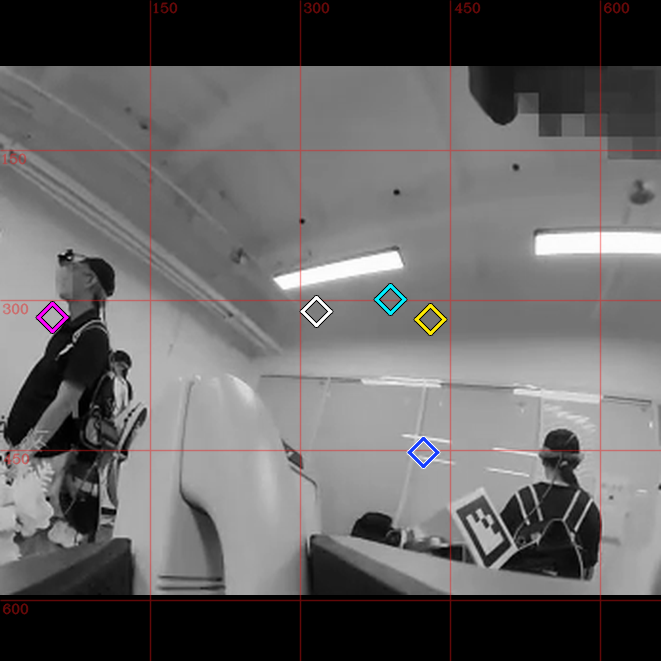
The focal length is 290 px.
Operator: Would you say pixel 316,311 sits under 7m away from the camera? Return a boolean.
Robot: True
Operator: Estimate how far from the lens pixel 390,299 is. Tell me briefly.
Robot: Somewhere near 4.08m.
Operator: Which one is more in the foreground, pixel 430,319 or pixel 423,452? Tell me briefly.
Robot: Pixel 423,452.
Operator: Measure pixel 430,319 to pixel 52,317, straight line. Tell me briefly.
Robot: It comes to 4.19m.
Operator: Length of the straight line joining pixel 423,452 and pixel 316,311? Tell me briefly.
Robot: My estimate is 2.48m.
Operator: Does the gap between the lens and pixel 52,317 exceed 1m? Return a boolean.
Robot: True
